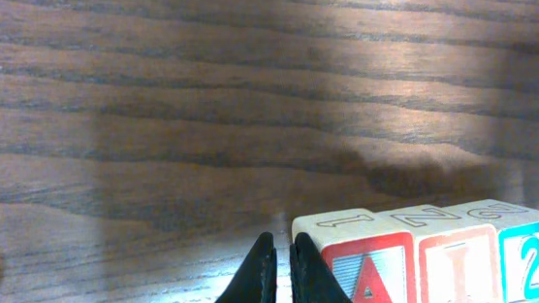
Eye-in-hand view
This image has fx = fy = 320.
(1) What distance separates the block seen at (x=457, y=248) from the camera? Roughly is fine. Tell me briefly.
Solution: About 0.09 meters from the camera.
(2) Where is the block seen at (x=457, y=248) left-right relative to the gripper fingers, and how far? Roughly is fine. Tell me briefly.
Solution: Probably 0.05 meters right.
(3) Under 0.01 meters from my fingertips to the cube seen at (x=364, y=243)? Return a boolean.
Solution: False
